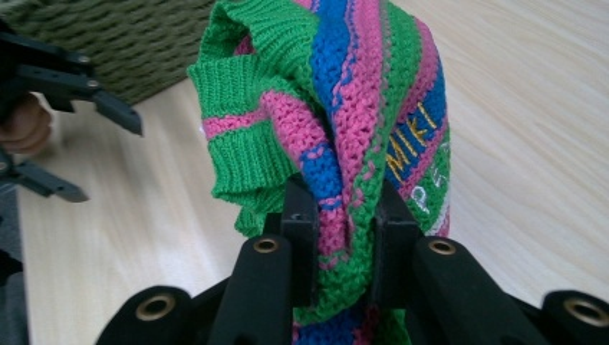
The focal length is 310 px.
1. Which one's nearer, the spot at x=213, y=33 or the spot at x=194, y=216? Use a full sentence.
Between the spot at x=213, y=33 and the spot at x=194, y=216, the one that comes first in depth is the spot at x=213, y=33.
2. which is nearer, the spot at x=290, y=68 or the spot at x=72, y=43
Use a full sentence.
Of the spot at x=290, y=68 and the spot at x=72, y=43, nearest the camera position is the spot at x=290, y=68.
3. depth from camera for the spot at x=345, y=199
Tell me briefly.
The spot at x=345, y=199 lies at roughly 0.083m from the camera.
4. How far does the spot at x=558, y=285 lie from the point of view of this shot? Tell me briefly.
The depth of the spot at x=558, y=285 is 0.196m.
